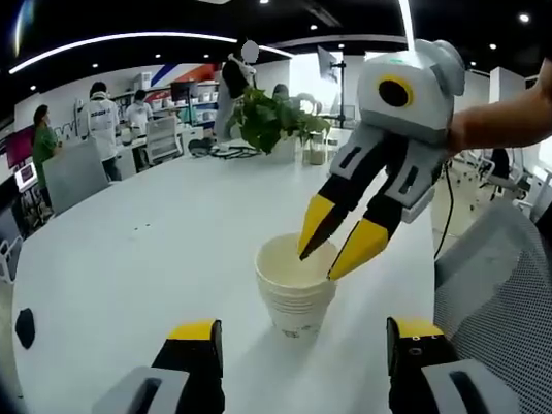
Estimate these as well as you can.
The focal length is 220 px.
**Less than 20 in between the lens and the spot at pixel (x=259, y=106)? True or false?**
False

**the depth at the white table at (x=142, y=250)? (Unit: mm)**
Approximately 390 mm.

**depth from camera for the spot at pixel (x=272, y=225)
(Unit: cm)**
It's 45.2 cm away.

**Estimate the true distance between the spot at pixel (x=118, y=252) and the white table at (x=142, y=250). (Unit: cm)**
It comes to 7.3 cm.

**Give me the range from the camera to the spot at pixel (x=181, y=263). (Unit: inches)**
It's roughly 14.0 in from the lens.

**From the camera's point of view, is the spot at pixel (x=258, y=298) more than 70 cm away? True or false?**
False

